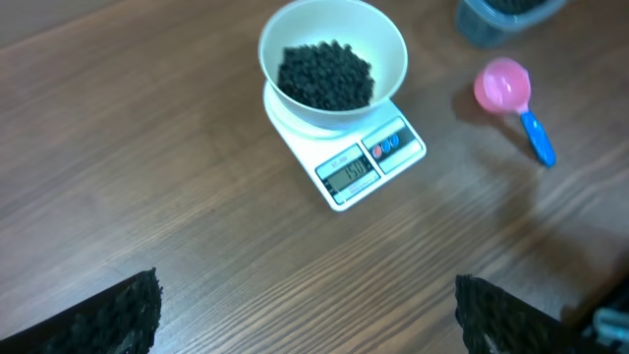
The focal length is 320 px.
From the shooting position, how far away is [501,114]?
46.0 cm

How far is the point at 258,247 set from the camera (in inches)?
15.06

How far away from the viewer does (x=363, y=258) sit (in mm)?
384

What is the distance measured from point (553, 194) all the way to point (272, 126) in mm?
391

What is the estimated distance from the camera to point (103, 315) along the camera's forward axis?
0.234 ft

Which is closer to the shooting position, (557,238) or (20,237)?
(20,237)

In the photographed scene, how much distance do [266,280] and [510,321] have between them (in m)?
0.33

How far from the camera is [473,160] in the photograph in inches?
17.14

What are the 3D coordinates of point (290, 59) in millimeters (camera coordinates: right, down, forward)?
(-32, -151, 405)

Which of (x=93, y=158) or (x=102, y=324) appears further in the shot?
(x=93, y=158)

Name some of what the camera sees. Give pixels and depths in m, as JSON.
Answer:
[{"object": "scale", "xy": [369, 162], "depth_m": 0.404}, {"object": "bowl", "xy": [393, 69], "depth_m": 0.381}]

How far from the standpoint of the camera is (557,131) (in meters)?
0.46

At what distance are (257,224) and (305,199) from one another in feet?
0.22

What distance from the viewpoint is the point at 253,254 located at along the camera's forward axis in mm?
380

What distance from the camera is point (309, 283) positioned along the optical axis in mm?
372

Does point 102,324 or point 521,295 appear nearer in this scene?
point 102,324

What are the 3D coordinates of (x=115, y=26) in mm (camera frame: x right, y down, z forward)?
(-306, -232, 483)

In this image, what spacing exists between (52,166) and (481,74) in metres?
0.59
